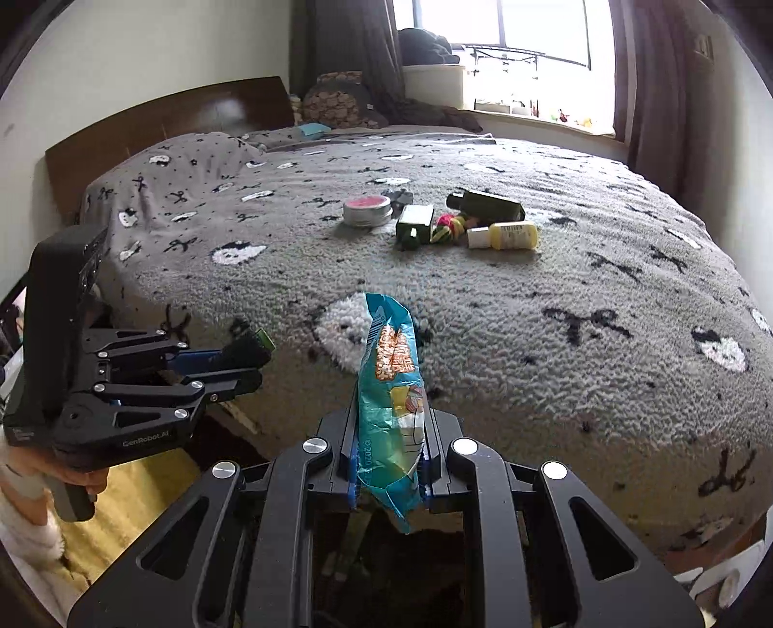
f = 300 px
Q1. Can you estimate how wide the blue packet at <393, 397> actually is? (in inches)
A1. 0.8 inches

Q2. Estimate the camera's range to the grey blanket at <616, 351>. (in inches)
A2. 7.1 inches

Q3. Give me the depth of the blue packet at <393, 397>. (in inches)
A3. 3.6 inches

